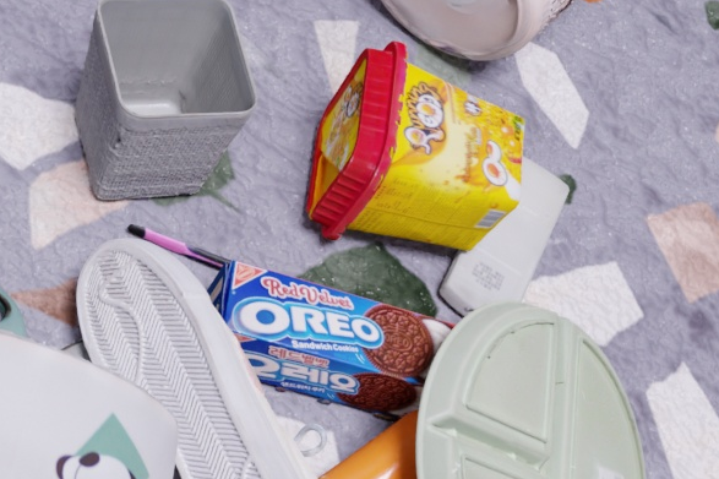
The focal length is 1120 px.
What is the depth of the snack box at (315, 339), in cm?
74.8
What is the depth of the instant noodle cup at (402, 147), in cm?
78.2
